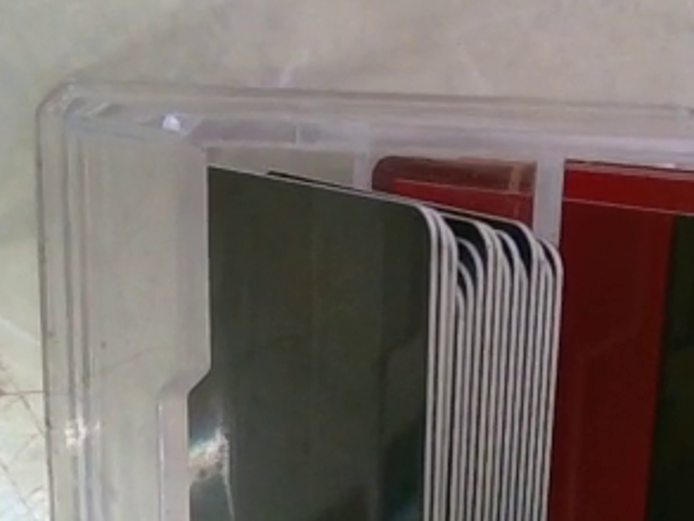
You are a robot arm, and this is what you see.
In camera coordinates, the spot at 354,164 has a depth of thirteen centimetres.
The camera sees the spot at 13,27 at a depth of twelve centimetres.
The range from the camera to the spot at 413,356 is seven centimetres.
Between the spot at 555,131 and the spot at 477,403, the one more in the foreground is the spot at 477,403.
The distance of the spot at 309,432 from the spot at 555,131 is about seven centimetres.
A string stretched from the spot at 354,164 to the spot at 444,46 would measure two centimetres.
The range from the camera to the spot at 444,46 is thirteen centimetres.
